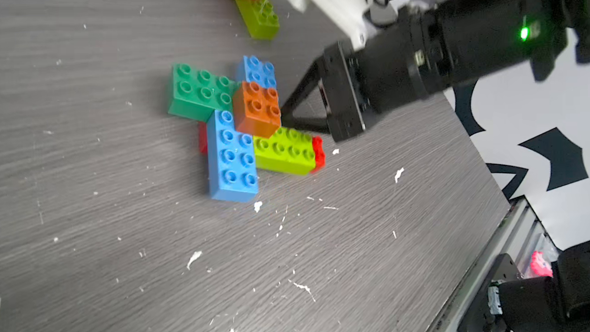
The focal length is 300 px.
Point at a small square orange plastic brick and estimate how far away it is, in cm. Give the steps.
Position in the image: (254, 101)
Edges: (255, 82), (257, 136)
Apparent size = √((257 − 255)² + (136 − 82)²) = 54 px
Physical size ≈ 4.5 cm
Distance from the camera = focal length × physical size / apparent size = 300 × 4.5 / 54 = 25.0 cm
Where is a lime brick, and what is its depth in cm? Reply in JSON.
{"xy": [285, 152], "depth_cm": 28.0}
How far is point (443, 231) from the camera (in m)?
0.424
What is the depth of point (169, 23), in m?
0.301
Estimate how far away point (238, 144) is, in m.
0.254
